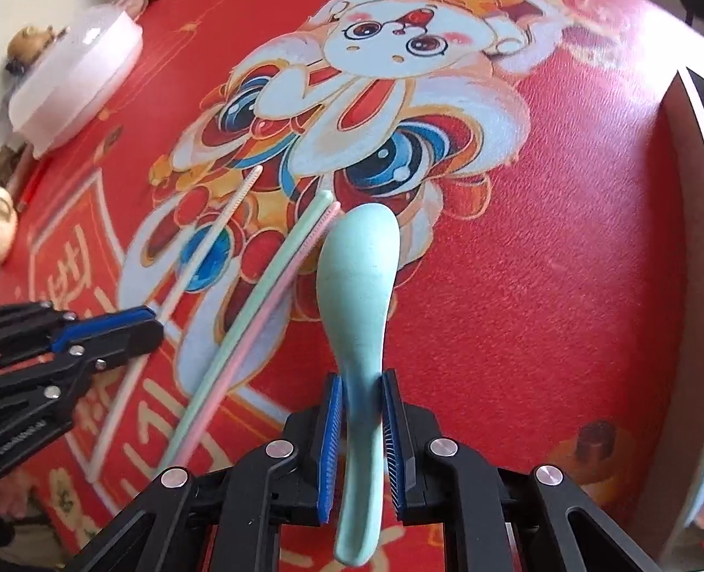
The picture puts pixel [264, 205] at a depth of 168 mm.
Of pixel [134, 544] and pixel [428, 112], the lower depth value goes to pixel [134, 544].
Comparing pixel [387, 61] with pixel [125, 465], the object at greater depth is pixel [387, 61].
